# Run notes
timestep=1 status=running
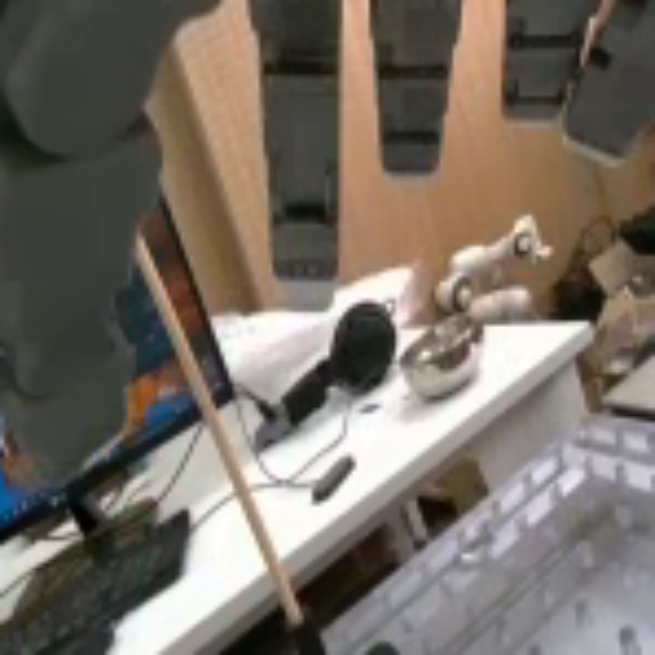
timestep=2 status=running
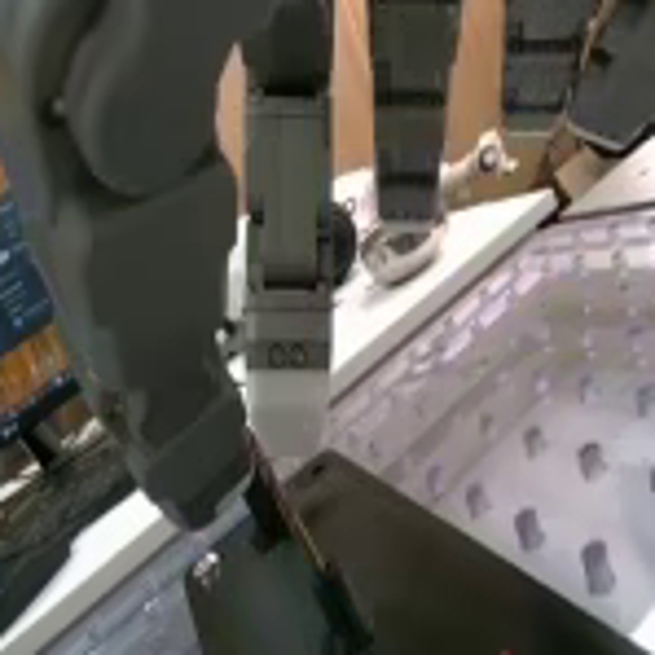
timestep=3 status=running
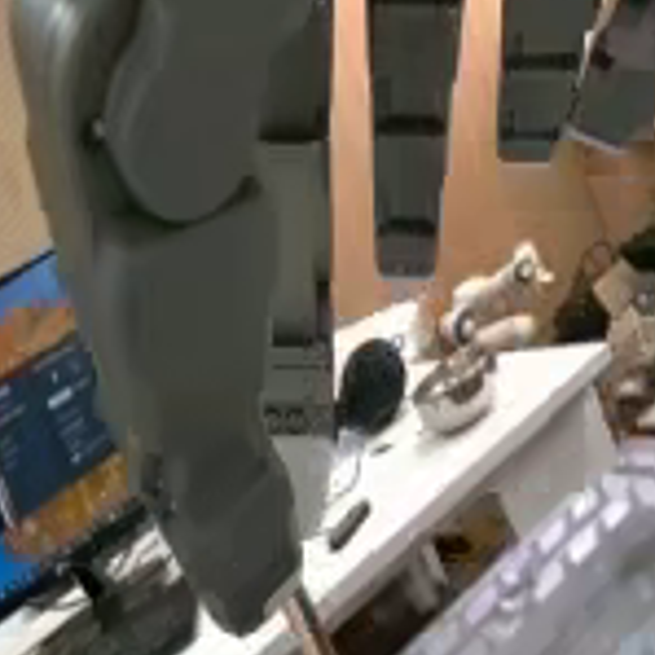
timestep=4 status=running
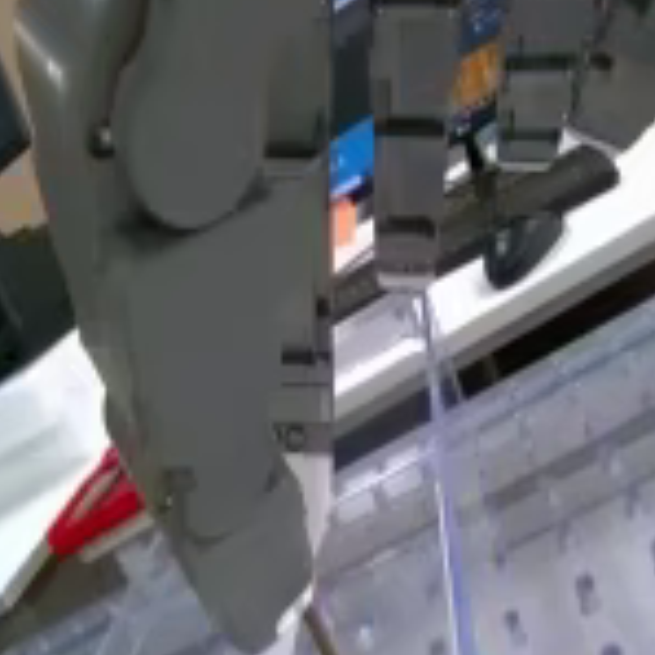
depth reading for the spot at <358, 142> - 0.95 m
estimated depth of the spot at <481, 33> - 0.87 m
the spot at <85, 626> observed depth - 0.39 m
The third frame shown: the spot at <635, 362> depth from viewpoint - 1.96 m
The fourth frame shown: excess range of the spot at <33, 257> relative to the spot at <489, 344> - 0.46 m
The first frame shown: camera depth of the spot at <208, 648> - 0.58 m
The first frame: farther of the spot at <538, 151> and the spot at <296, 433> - The spot at <538, 151>
